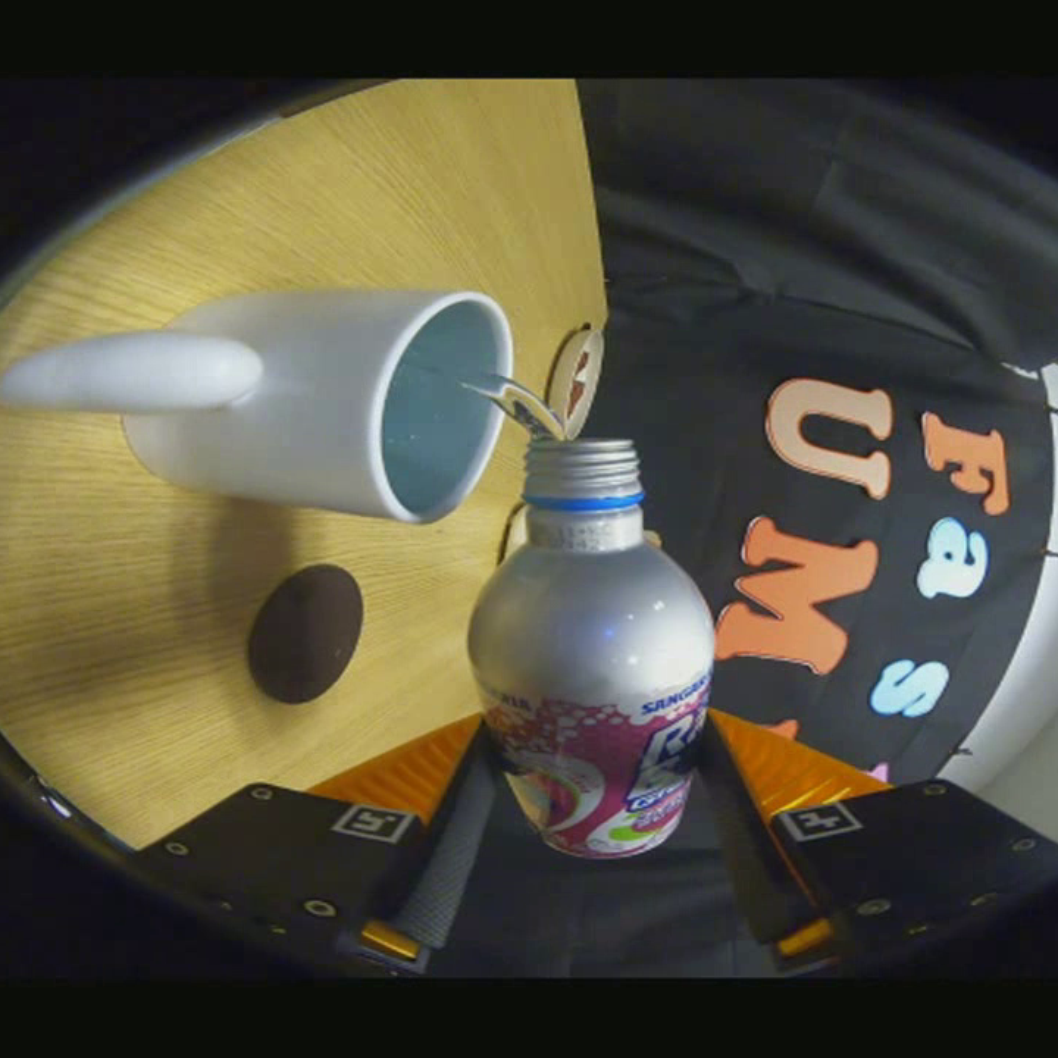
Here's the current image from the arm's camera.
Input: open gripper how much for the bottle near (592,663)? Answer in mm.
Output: 62 mm
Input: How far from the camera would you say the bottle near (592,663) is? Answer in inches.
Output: It's about 4.0 in away.
